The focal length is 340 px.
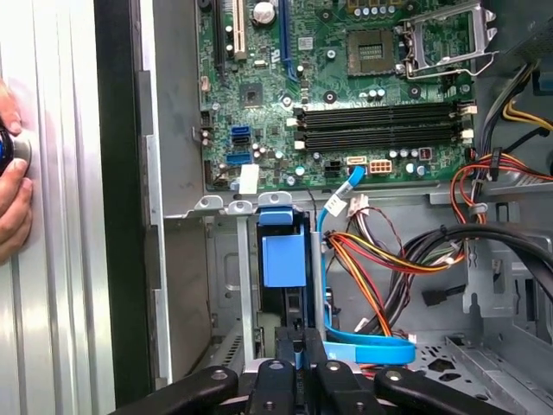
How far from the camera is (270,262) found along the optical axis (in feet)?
0.572

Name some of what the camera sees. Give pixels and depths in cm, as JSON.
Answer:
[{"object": "disk", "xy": [283, 259], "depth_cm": 17.4}, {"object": "motherboard", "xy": [346, 87], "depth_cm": 30.8}]

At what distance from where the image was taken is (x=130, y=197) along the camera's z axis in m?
0.163

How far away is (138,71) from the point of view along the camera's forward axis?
166mm

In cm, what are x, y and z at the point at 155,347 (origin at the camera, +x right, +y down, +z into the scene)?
(-6.0, 6.7, 16.8)

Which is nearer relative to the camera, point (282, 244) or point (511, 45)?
point (282, 244)

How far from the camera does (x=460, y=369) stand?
26.3 centimetres

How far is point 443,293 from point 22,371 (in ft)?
1.424

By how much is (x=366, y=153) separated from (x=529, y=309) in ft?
0.659

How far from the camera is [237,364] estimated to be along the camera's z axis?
9.78 inches

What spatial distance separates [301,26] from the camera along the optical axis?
1.020ft

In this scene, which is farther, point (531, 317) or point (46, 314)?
point (46, 314)

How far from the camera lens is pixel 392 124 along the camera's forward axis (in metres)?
0.301

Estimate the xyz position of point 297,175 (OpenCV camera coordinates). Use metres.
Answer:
(0.019, -0.033, 0.311)

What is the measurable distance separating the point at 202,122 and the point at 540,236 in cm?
27.7

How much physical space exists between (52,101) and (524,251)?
0.439 metres

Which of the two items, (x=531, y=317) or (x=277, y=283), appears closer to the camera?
(x=277, y=283)

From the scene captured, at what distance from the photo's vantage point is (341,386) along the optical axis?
0.316ft
